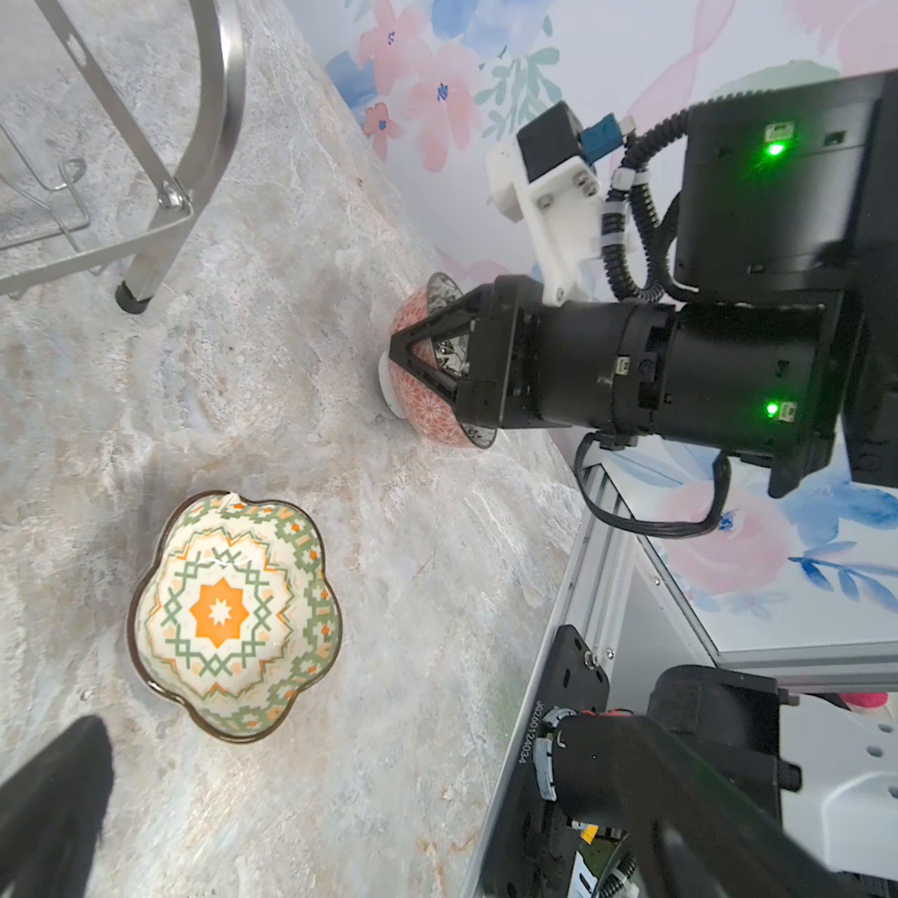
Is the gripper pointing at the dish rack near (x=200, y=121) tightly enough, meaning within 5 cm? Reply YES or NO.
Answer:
NO
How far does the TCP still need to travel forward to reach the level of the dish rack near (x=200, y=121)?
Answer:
Approximately 16.6 cm
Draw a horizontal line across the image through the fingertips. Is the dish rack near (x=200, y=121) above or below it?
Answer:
Above
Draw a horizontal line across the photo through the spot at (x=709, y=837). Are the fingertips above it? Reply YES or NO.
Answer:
YES
